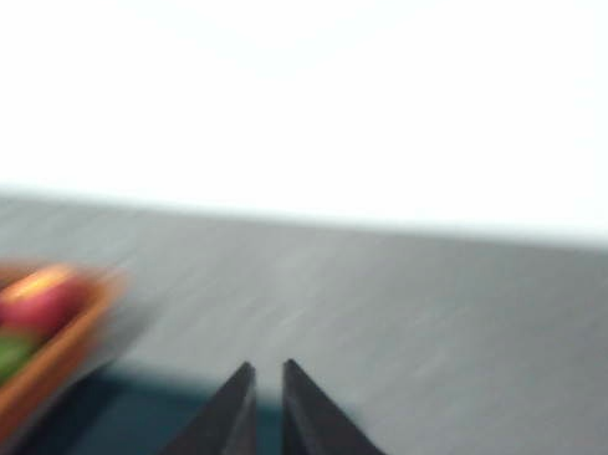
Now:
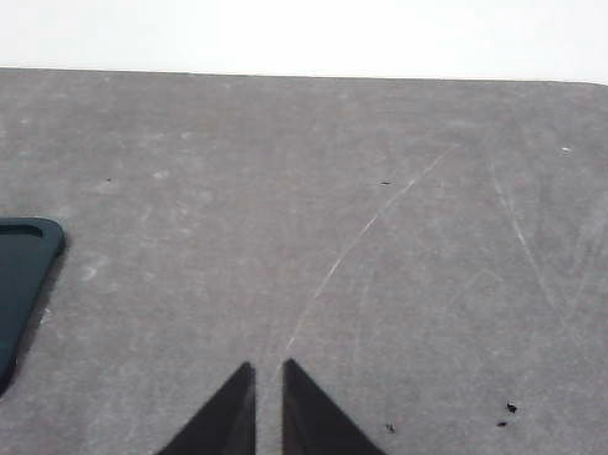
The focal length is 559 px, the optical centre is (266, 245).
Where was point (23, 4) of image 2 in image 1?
[327, 173]
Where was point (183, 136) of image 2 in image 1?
[457, 316]
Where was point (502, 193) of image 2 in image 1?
out of view
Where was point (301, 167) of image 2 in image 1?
[575, 372]
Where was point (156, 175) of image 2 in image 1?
[433, 364]
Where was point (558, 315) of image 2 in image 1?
out of view
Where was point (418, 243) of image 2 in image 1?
out of view
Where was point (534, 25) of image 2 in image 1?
out of view
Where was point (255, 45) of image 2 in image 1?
[531, 212]
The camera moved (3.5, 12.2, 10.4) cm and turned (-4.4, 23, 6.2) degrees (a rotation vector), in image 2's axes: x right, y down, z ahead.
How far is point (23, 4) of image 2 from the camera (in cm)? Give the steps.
Same point in image 1: (327, 173)
Lens distortion: small
Without the rotation = (327, 173) rotated by (4.4, -23, -6.2) degrees = (86, 131)
Disparity in y = 131 - 4 = 127 px
Pixels from centre = 131 - 245 = -114 px
Depth = (focal length * move down - pixels from centre * move ahead) / disparity = (559 * 12.2 - (-114) * 10.4) / 127 = (6819.8 - (-1185.6)) / 127 = 8005.4 / 127 = 63.0 cm
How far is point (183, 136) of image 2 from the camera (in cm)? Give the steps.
Same point in image 1: (457, 316)
Lens distortion: small
Without the rotation = (457, 316) rotated by (4.4, -23, -6.2) degrees = (229, 262)
Disparity in y = 262 - 136 = 126 px
Pixels from centre = 262 - 245 = 17 px
Depth = (focal length * move down - pixels from centre * move ahead) / disparity = (559 * 12.2 - 17 * 10.4) / 126 = (6819.8 - 176.8) / 126 = 6643 / 126 = 52.7 cm
